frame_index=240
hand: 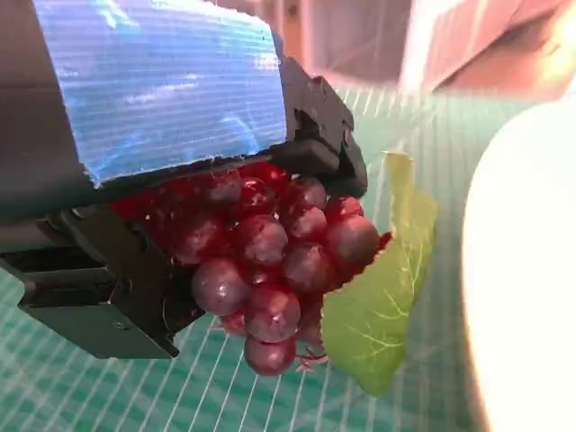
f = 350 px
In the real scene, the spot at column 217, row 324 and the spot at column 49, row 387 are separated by 7.5 cm, point to point.
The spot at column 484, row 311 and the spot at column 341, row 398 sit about 6.9 cm from each other.
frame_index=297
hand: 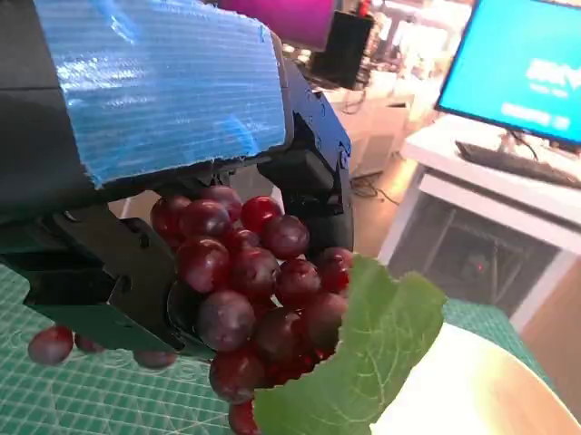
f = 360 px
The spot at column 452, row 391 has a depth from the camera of 33.1 cm.
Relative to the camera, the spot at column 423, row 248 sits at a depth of 158.3 cm.
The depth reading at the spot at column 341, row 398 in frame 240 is 13.8 cm.
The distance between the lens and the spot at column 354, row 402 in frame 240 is 13.7 cm.
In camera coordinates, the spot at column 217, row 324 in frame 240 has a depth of 16.6 cm.
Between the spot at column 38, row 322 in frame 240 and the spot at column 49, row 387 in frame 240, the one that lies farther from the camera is the spot at column 38, row 322 in frame 240.
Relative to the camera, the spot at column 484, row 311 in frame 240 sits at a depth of 9.9 cm.
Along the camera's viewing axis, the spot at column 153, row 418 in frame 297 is 24.3 cm out.
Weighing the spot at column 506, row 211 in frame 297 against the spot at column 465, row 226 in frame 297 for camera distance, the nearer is the spot at column 506, row 211 in frame 297.
